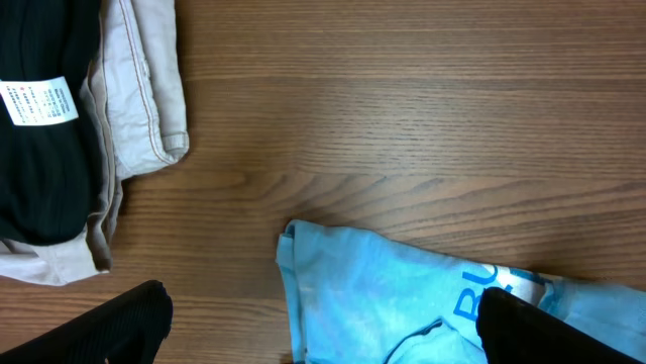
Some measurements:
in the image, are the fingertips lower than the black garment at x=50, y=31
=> yes
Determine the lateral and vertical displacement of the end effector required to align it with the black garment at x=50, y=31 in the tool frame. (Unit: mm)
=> left by 155 mm, then up by 68 mm
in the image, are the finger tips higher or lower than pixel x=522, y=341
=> higher
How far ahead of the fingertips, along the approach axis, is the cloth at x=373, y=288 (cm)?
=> about 14.8 cm
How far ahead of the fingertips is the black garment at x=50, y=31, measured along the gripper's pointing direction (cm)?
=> about 13.2 cm
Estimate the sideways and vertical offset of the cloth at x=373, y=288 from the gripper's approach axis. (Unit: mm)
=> right by 45 mm, then down by 139 mm
